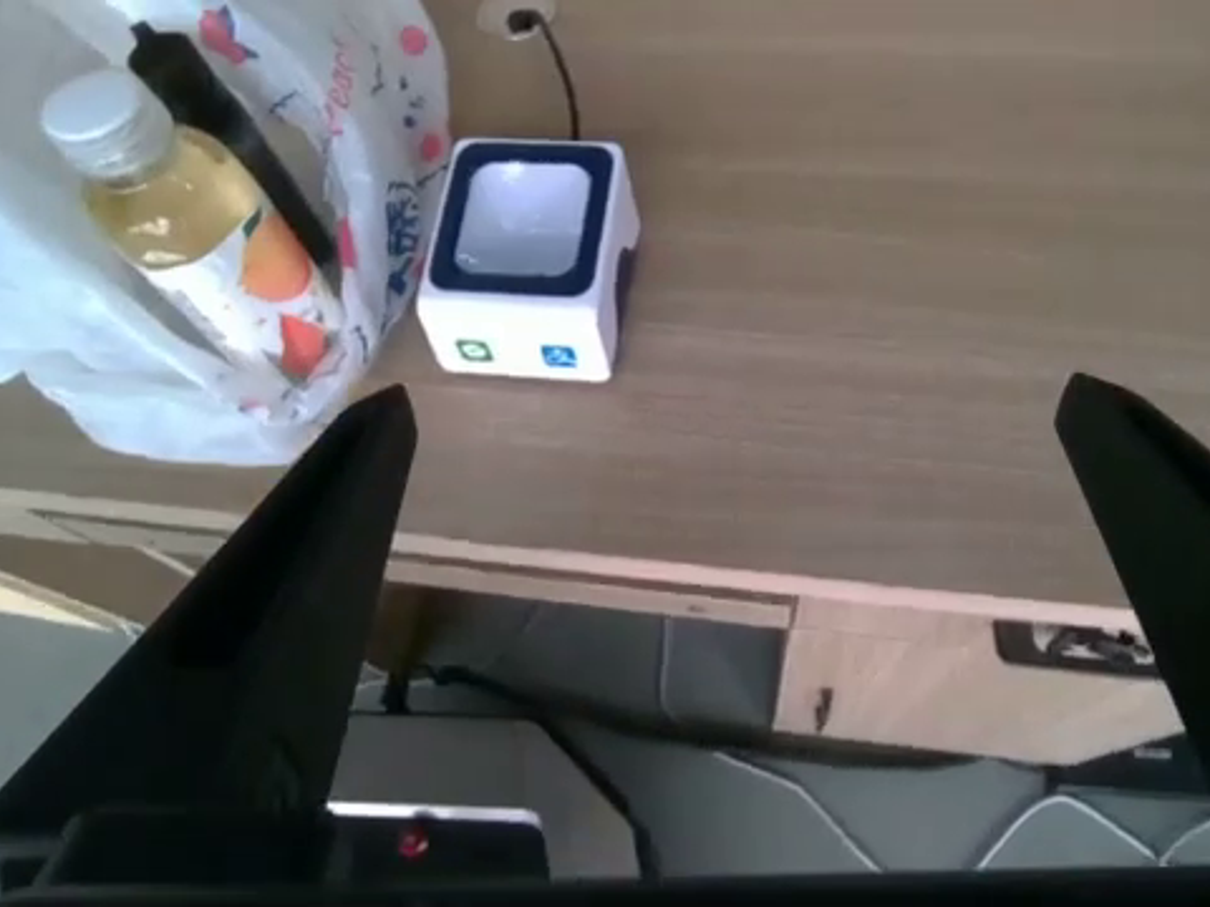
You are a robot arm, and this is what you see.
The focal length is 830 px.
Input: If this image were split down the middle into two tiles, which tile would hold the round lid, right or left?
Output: left
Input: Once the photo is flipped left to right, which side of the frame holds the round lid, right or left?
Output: right
